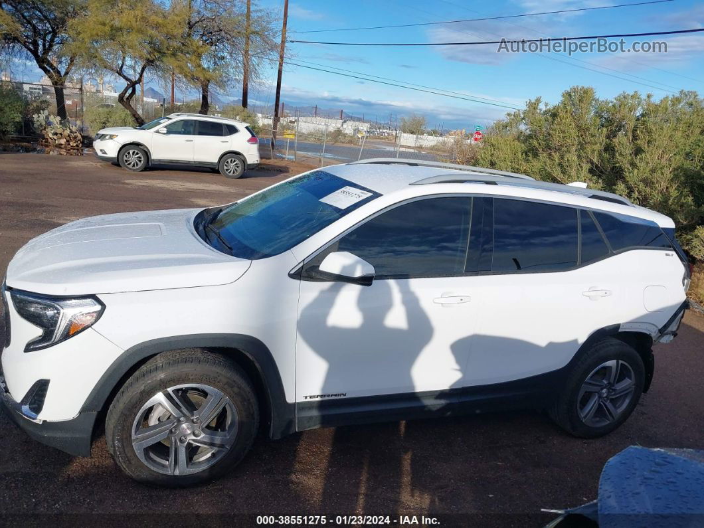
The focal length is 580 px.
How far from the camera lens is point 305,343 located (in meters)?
3.23

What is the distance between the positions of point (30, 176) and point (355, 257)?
41.9ft

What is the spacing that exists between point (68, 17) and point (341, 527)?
26181mm

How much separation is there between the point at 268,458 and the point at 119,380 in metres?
1.08

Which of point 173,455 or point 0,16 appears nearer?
point 173,455

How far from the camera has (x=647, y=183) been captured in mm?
9570

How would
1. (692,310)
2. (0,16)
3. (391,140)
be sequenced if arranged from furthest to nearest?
1. (391,140)
2. (0,16)
3. (692,310)

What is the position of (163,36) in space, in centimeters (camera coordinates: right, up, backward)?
(-712, 856, -2198)

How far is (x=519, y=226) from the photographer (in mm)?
3900

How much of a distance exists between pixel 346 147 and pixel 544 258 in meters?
39.7

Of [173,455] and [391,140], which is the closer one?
[173,455]

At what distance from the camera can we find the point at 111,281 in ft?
9.64

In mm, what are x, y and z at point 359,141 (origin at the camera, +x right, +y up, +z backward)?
(604, 9739, -46218)

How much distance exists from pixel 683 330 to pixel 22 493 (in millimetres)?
7182

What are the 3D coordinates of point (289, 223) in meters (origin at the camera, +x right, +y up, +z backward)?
(-0.40, 0.26, -3.73)

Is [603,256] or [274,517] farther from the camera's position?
[603,256]

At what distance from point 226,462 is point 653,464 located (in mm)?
2168

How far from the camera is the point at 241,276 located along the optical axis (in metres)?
3.15

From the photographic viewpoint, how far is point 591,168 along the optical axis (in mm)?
11008

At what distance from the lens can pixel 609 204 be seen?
4.28 meters

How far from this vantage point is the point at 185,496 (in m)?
3.19

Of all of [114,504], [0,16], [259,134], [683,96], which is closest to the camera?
[114,504]

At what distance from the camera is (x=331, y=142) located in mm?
44437
